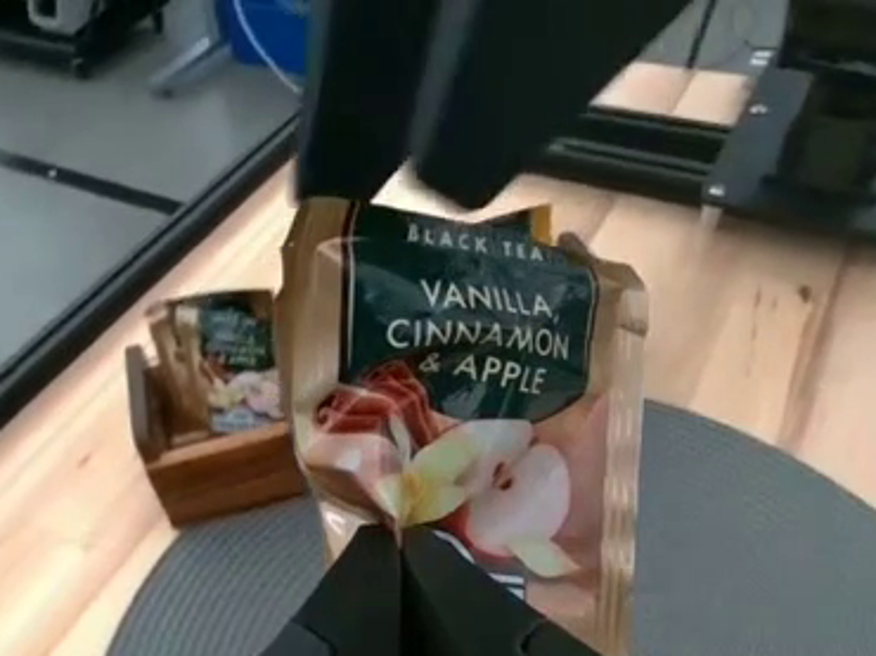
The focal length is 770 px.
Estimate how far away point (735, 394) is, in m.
0.402
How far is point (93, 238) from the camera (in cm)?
209.9
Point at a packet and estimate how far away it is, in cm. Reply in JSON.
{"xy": [460, 335], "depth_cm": 11.6}
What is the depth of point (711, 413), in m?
0.396
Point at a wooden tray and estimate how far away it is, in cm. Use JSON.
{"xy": [223, 474], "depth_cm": 36.8}
